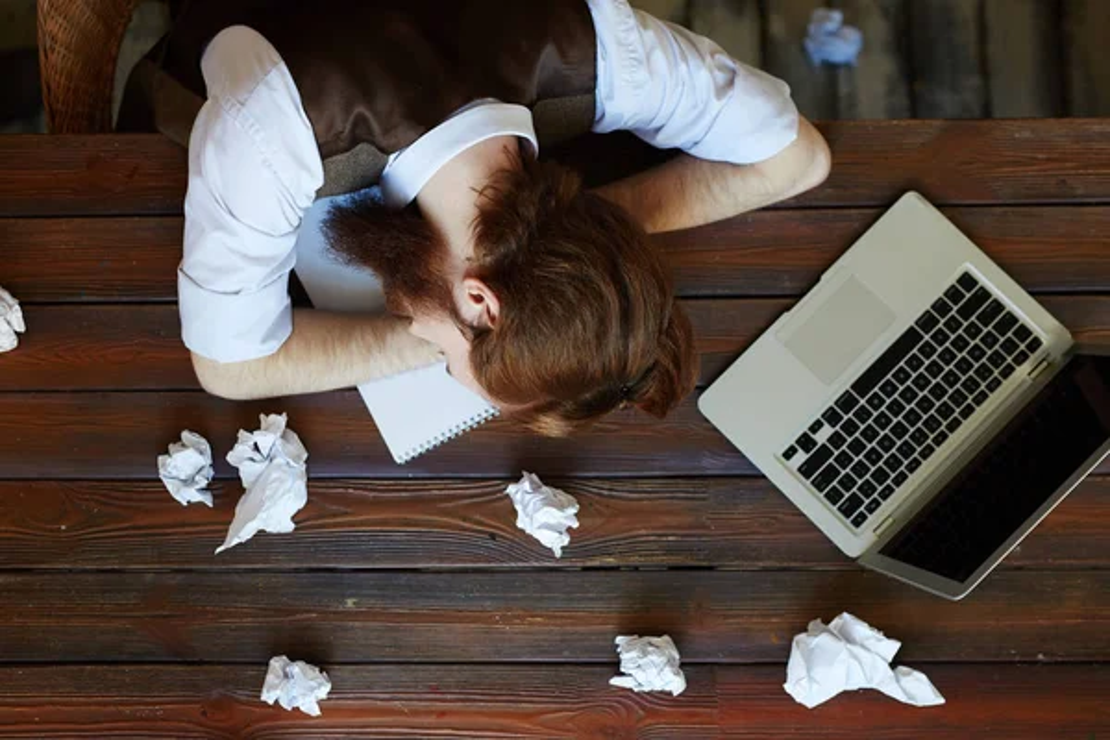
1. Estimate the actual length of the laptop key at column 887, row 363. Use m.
0.09 m
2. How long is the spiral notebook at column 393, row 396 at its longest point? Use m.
0.27 m
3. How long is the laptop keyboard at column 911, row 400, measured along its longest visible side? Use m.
0.27 m
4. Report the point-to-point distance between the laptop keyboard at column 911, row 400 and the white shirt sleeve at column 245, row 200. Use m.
0.71 m
